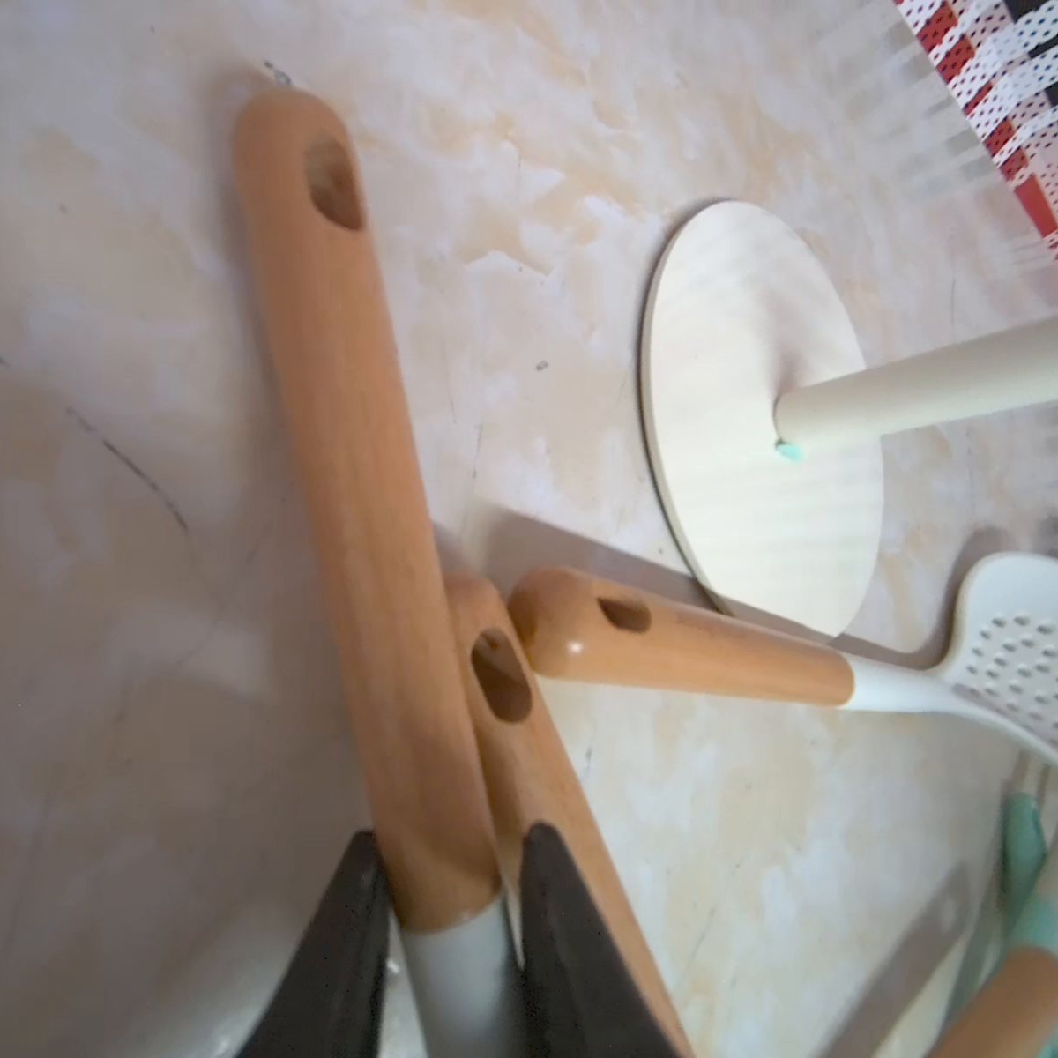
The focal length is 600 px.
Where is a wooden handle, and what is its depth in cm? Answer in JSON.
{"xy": [346, 501], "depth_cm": 8.9}
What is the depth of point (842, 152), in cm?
25.9
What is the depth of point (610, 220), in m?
0.167
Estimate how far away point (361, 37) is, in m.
0.128
